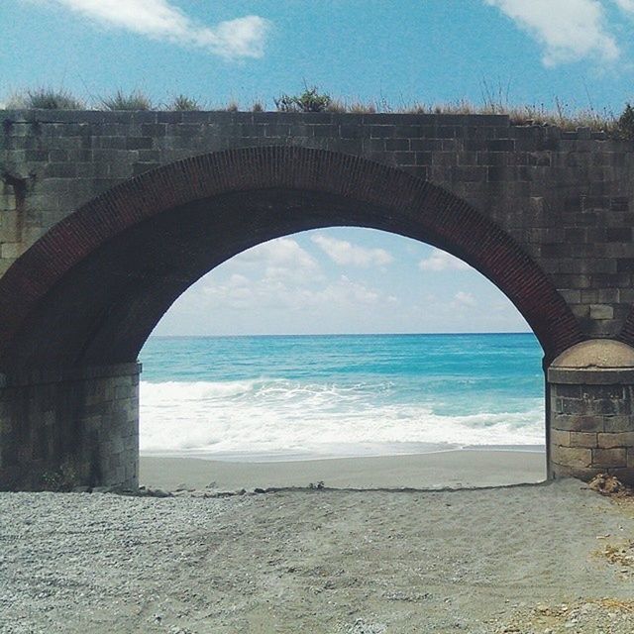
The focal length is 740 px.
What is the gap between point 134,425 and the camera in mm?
13430

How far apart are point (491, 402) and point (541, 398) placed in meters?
2.72

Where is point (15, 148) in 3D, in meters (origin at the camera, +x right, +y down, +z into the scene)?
(-3.81, -2.13, 9.36)

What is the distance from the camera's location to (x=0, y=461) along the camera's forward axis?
31.6 feet

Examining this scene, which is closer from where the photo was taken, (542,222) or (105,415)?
(542,222)

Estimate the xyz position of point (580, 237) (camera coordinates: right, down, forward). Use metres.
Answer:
(3.22, -0.98, 9.09)

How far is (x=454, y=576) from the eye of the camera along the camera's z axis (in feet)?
19.4

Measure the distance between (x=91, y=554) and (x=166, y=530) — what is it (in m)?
0.78

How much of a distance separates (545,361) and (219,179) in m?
4.70

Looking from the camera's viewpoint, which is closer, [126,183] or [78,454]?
[126,183]

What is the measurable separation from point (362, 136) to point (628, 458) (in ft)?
16.3

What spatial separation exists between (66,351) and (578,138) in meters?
7.73

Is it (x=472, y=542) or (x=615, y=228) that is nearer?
(x=472, y=542)

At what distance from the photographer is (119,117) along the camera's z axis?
9.30 meters

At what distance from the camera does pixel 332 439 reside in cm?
2125

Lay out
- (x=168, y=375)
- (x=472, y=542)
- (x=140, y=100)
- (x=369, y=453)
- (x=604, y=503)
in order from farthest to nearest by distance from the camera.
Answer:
1. (x=168, y=375)
2. (x=369, y=453)
3. (x=140, y=100)
4. (x=604, y=503)
5. (x=472, y=542)

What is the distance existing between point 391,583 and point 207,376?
46475 mm

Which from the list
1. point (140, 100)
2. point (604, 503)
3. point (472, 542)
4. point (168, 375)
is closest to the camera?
point (472, 542)

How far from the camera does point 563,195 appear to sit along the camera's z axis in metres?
9.16

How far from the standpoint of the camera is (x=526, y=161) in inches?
362

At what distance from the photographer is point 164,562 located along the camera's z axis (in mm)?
6129

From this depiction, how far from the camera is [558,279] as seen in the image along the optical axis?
29.6ft

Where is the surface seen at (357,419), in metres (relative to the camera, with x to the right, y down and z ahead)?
(1.38, 3.52, 25.44)
